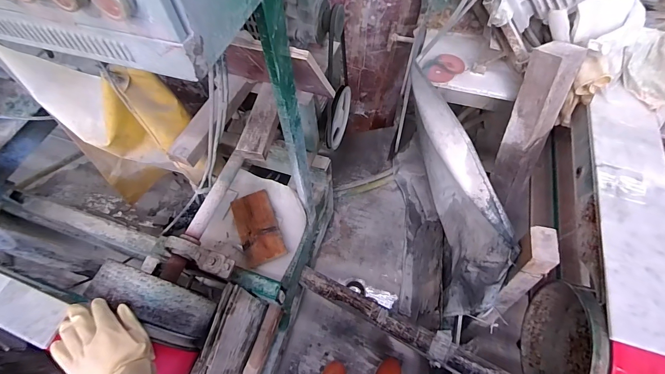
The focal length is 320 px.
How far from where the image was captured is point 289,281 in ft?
3.059

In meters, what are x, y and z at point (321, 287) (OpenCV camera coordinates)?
(-0.036, 0.320, 1.007)

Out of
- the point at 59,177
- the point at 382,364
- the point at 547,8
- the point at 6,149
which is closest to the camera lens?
the point at 547,8

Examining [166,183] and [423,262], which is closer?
[423,262]

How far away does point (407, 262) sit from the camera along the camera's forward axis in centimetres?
132.1

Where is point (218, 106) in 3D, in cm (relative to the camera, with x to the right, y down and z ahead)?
(-22.3, -15.7, 62.0)

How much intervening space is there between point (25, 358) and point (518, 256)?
1.173 m

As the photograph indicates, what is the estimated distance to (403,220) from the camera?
1419 millimetres

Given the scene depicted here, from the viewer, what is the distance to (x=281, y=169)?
3.519 feet

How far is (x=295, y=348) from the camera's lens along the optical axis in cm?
115.0

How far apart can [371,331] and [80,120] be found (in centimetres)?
113.4

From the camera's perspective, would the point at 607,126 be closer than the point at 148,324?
No

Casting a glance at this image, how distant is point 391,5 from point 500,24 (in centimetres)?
44.4

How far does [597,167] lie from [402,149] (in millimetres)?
884

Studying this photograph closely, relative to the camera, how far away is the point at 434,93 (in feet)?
2.914

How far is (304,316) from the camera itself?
1.210m

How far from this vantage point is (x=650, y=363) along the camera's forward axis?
0.514 metres

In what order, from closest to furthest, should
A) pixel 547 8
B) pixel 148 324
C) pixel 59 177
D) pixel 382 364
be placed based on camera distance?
pixel 148 324
pixel 547 8
pixel 382 364
pixel 59 177

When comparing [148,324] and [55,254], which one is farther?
[55,254]

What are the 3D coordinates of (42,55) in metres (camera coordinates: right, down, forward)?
(-0.894, -0.404, 0.981)

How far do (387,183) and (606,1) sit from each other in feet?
3.145

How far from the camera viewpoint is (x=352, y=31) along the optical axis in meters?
1.124

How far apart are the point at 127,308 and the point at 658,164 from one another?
43.67 inches
